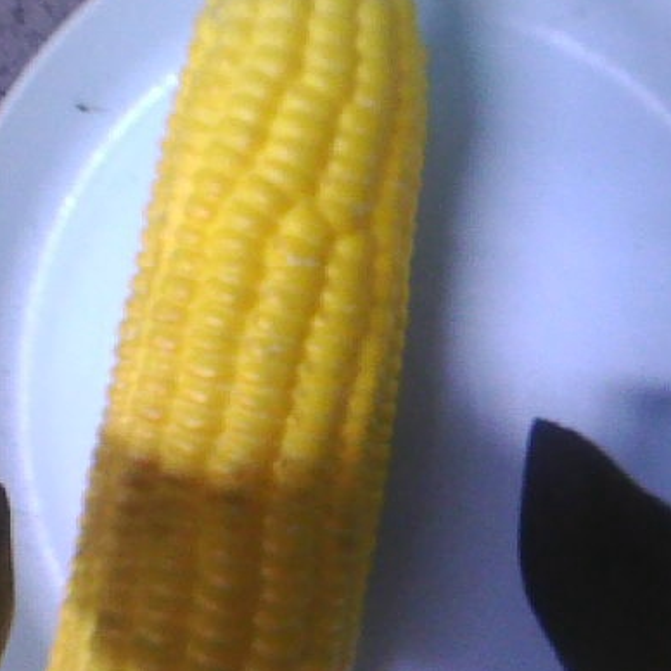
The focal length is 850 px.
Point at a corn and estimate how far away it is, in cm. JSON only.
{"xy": [215, 602], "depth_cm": 12.3}
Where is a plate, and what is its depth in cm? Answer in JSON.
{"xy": [614, 256], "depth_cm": 13.7}
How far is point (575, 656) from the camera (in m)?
0.104
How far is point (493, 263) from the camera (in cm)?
14.7
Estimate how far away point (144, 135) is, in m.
0.188
